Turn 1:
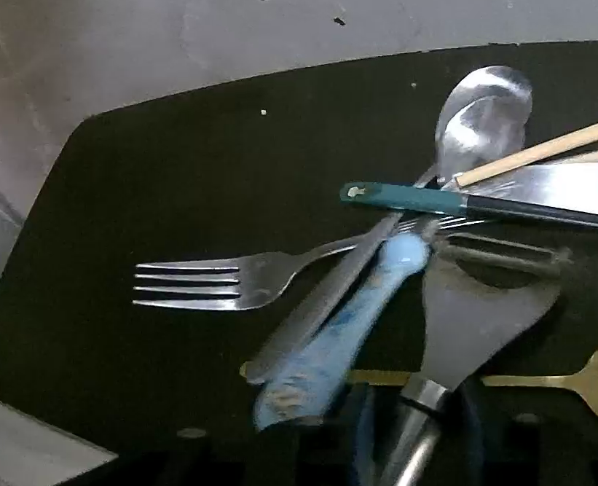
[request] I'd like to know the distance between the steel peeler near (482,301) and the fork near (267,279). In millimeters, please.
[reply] 91 mm
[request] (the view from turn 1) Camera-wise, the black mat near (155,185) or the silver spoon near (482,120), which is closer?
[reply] the silver spoon
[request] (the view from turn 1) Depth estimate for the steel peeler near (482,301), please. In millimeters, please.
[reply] 163 mm
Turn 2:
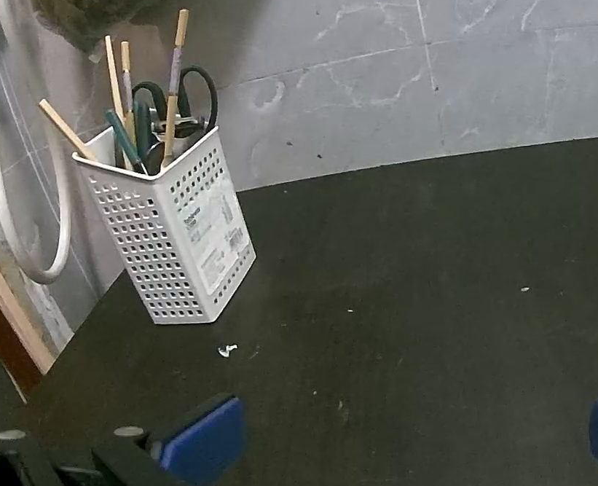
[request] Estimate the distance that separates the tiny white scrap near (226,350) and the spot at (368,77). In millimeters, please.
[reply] 363 mm
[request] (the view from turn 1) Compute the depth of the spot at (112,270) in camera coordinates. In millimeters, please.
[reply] 266 mm
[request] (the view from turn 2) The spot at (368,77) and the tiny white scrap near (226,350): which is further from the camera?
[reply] the spot at (368,77)
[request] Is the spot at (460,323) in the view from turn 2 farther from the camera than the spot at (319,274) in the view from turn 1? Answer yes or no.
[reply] yes
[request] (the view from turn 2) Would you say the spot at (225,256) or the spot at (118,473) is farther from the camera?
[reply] the spot at (225,256)
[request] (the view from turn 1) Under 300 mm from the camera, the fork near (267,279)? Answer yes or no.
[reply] yes
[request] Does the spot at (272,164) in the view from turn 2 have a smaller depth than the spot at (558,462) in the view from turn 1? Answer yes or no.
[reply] no
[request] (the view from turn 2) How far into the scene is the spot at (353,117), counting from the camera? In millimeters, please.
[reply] 647 mm
